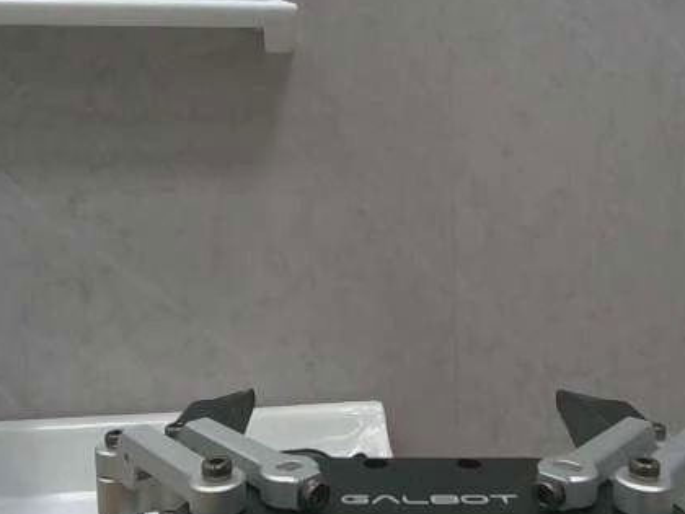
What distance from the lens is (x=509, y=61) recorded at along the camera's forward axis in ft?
2.05

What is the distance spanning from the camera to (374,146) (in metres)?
0.63

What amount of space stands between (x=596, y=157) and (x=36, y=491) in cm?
64.0

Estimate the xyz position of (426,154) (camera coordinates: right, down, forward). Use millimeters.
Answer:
(84, -103, 636)

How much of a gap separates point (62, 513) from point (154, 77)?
1.356 feet

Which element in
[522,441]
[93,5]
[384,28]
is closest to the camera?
[93,5]

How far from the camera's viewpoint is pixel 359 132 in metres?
0.63

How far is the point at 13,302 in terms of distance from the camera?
636 millimetres

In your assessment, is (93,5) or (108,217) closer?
(93,5)

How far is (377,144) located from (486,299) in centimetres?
19.7

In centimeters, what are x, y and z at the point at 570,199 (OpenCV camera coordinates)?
(23.5, -5.9, 64.6)

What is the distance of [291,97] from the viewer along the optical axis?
625 millimetres

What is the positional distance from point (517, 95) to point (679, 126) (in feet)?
0.58

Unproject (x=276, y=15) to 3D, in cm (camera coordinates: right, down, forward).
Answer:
(-5.3, -19.4, 51.3)

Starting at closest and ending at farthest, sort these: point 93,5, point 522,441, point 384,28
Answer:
point 93,5 → point 384,28 → point 522,441

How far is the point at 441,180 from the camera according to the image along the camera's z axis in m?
0.64

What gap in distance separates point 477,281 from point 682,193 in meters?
0.24

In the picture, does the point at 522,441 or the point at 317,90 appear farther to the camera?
the point at 522,441

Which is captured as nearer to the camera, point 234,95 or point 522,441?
point 234,95

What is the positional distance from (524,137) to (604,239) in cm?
13.6

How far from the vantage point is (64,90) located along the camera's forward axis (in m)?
0.62

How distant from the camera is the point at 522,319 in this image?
66.5cm

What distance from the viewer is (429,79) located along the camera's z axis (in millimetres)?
625
